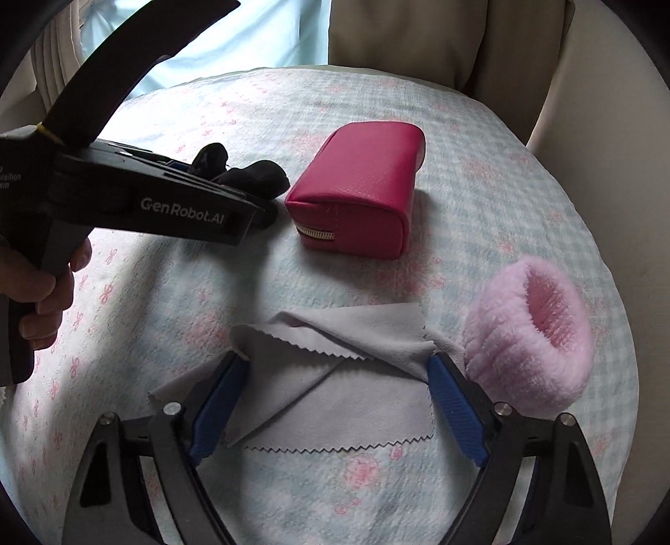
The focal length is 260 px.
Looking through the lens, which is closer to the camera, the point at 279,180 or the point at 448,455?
the point at 448,455

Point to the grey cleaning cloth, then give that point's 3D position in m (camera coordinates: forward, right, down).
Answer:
(335,377), at (0.111, 0.000, 0.041)

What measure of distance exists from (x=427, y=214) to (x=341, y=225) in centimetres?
7.8

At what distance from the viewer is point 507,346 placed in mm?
79

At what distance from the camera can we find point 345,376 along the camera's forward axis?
112 millimetres

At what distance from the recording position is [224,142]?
0.227 m

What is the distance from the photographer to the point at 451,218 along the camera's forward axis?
0.166 m

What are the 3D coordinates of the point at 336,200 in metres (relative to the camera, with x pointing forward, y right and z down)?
(0.116, 0.000, -0.041)

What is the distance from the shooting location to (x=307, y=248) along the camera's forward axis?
151 millimetres

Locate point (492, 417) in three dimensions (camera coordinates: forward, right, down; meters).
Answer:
(0.064, 0.051, 0.042)

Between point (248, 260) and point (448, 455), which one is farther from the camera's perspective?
point (248, 260)

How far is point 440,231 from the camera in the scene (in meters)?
0.159

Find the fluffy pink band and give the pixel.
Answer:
(532, 336)

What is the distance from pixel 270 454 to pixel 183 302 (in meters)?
0.097

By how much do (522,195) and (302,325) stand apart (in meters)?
0.237

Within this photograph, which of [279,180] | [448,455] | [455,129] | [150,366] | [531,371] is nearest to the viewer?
[531,371]

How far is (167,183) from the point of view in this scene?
0.062m

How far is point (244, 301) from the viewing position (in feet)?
0.436

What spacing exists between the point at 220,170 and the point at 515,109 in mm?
690
